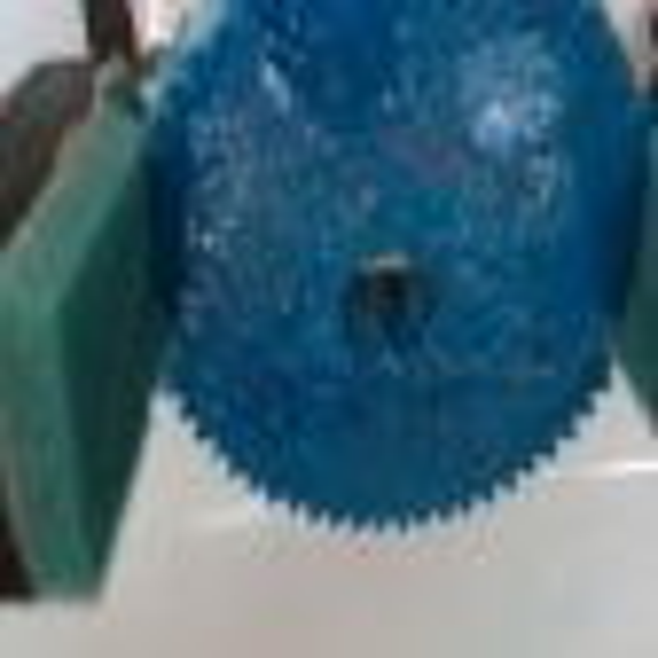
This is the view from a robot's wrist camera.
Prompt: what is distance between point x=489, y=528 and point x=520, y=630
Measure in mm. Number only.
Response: 108

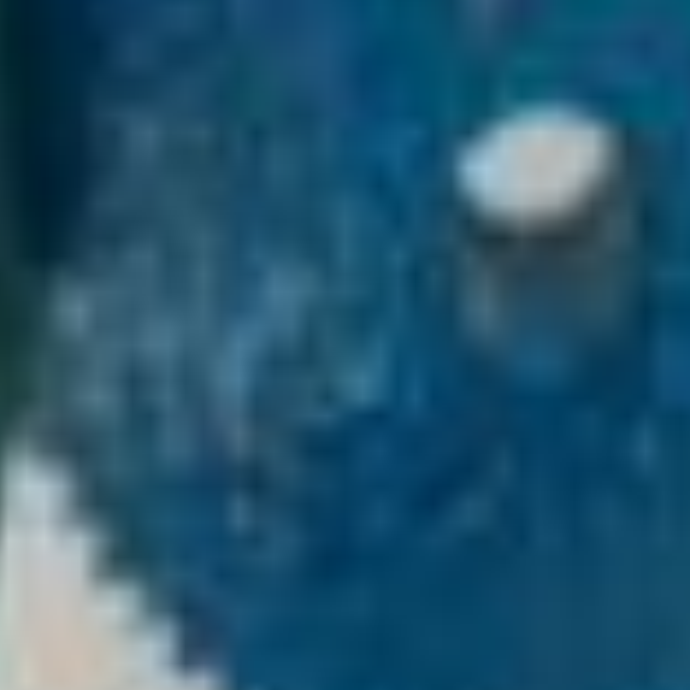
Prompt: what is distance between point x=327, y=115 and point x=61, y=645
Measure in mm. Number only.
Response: 304

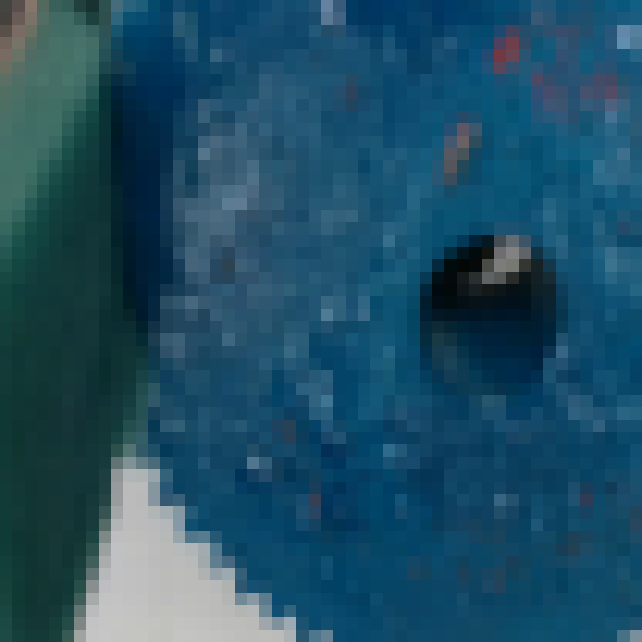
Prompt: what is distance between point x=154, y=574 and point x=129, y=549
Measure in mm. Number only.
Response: 16

